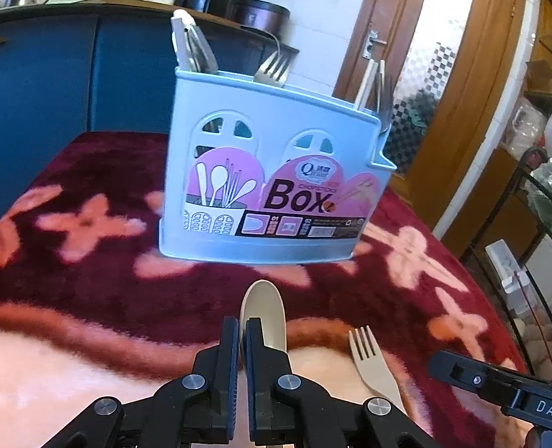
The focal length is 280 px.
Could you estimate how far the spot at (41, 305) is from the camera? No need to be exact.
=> The spot at (41, 305) sits about 13 centimetres away.
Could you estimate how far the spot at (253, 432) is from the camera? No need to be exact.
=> The spot at (253, 432) sits about 6 centimetres away.
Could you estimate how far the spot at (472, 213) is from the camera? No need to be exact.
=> The spot at (472, 213) sits about 120 centimetres away.
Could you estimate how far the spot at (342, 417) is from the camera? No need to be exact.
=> The spot at (342, 417) sits about 6 centimetres away.
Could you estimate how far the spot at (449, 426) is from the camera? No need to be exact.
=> The spot at (449, 426) sits about 14 centimetres away.
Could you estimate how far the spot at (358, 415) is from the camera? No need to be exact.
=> The spot at (358, 415) sits about 6 centimetres away.
